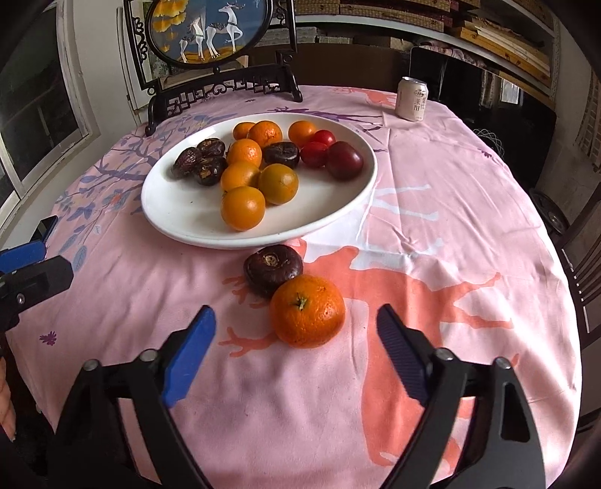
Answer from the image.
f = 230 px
1. Report the depth value at the spot at pixel (454, 221). Give it in millimeters. Just the number.
195
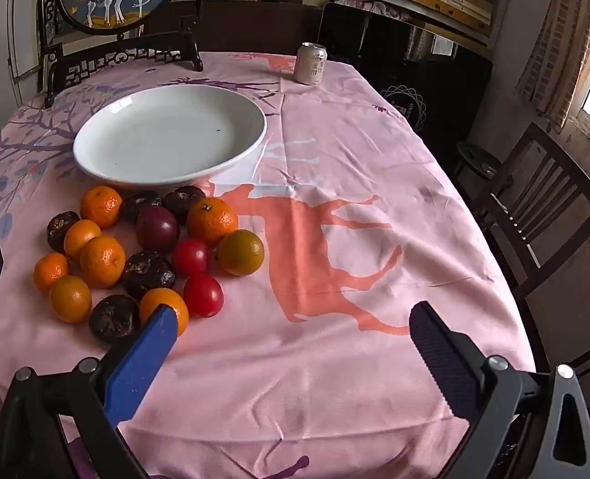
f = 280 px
2. Report the depth value at the spot at pixel (282, 2). Give it in millimeters. Just the number.
961
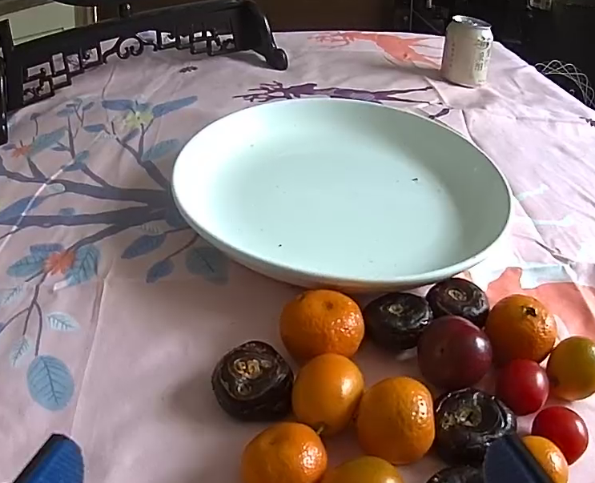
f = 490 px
3. Report the depth value at the spot at pixel (459, 279). Give it in millimeters. Just the number.
297
